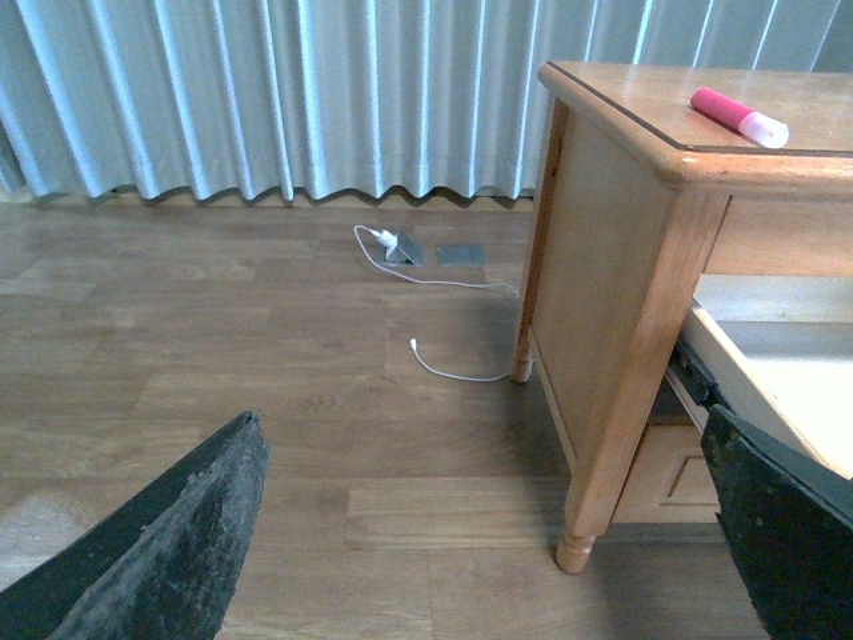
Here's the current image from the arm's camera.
Relative to my fingers, the pink marker seen at (x=768, y=132) is on my right.
By my estimate, the pink marker seen at (x=768, y=132) is 346 mm from the camera.
